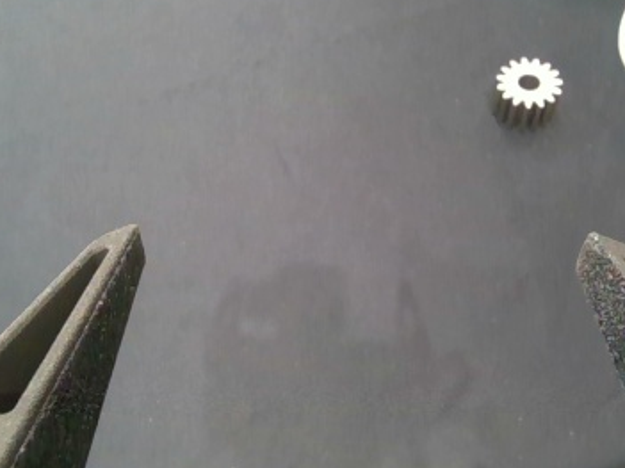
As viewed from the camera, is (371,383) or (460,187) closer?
(371,383)

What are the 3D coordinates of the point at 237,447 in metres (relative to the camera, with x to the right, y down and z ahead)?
(-0.043, 0.122, 0.323)

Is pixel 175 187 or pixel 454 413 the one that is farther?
pixel 175 187

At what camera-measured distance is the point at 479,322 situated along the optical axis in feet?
1.122

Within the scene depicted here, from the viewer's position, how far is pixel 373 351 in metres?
0.340

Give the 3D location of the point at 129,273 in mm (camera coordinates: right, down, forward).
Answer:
(-36, 8, 114)

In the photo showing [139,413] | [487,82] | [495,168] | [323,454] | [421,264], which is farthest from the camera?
[487,82]

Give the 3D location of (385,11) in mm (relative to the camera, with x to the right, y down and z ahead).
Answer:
(58, -176, 467)

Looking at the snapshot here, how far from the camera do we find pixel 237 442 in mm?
324

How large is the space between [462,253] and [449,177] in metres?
0.057

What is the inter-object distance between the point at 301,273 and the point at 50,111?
0.806 feet

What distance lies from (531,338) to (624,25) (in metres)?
0.254

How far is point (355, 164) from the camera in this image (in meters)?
0.402

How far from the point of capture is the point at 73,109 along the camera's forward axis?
45.2 cm

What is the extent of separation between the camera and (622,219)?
0.364 meters

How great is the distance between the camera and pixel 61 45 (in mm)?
485

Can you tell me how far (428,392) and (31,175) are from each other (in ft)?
1.049

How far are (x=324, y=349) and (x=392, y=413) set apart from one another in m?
0.054

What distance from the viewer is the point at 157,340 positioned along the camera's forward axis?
35.7 cm

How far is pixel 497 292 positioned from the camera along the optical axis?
1.148 ft

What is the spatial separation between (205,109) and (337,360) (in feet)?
0.710

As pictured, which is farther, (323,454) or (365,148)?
(365,148)

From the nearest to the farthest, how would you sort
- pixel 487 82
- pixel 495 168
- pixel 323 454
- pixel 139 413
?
pixel 323 454
pixel 139 413
pixel 495 168
pixel 487 82
